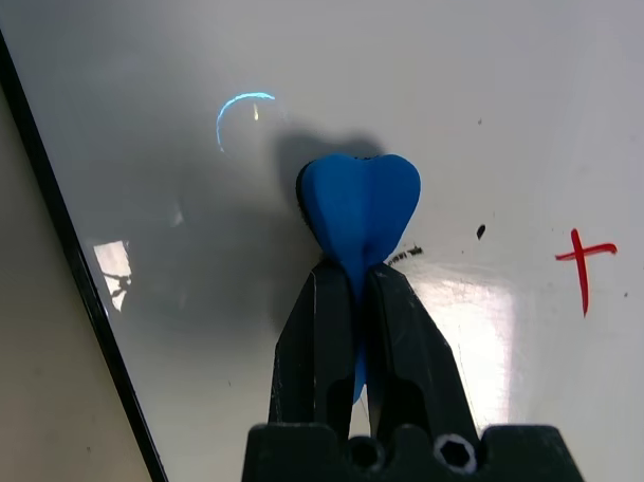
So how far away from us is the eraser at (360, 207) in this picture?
Seen from the camera, the eraser at (360, 207) lies at a depth of 0.116 meters.
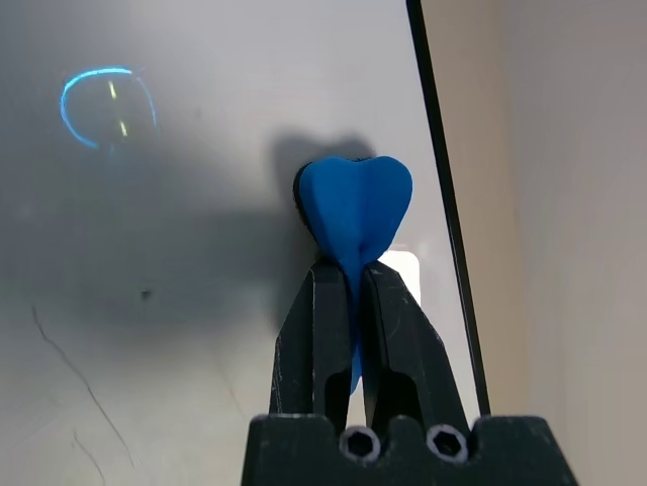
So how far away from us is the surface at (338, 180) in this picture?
Seen from the camera, the surface at (338, 180) lies at a depth of 0.119 meters.
